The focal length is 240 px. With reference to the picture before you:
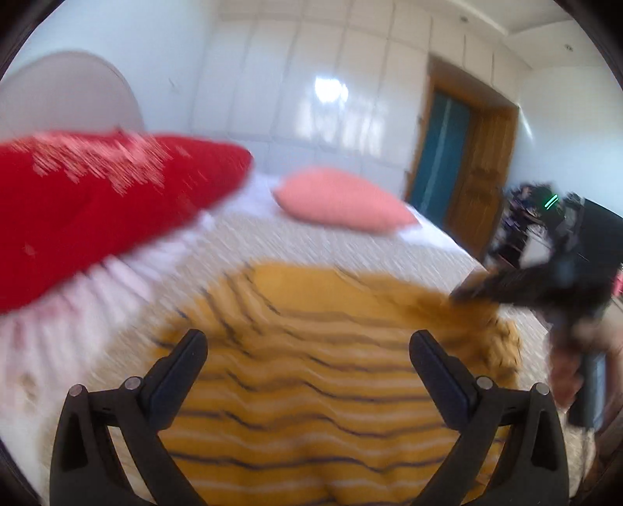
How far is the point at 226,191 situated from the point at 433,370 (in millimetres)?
701

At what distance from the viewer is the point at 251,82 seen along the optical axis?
64.48 inches

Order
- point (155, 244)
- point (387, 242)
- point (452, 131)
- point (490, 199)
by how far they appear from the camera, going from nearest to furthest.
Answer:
point (155, 244) < point (387, 242) < point (490, 199) < point (452, 131)

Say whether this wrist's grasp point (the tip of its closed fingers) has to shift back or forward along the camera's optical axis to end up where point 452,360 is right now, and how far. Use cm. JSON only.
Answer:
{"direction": "back", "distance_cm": 5.8}

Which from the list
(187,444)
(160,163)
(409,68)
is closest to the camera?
(187,444)

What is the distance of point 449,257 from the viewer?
2.057 ft

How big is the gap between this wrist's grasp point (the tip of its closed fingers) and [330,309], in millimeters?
192

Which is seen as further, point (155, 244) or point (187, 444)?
point (155, 244)

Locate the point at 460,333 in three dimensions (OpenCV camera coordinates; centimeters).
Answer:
(21.4, 10.2, 27.5)

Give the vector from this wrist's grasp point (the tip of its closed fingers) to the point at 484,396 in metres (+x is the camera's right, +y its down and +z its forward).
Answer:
(0.056, 0.008, -0.080)

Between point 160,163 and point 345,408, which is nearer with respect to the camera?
point 345,408

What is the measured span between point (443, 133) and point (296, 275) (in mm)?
3253

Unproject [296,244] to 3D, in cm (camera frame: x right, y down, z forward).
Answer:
(-2.3, -3.3, 49.9)

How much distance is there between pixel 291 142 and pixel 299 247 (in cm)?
174.2

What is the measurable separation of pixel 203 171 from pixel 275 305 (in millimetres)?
372

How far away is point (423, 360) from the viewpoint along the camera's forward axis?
0.09m

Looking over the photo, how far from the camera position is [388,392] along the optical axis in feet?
0.67

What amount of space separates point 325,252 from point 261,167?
177.7 cm

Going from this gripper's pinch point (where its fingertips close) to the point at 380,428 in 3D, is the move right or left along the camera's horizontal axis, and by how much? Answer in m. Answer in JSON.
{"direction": "right", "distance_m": 0.065}

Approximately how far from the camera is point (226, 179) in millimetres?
629

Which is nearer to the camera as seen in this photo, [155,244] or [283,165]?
[155,244]

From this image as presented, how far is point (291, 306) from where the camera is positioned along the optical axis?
0.31 m

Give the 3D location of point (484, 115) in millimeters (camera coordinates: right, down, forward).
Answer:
(2269, -1860, 2019)

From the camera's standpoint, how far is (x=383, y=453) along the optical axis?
14.2 cm

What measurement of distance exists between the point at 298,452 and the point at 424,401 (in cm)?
13.7

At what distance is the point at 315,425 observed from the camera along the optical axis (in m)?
0.15

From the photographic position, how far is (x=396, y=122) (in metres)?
1.82
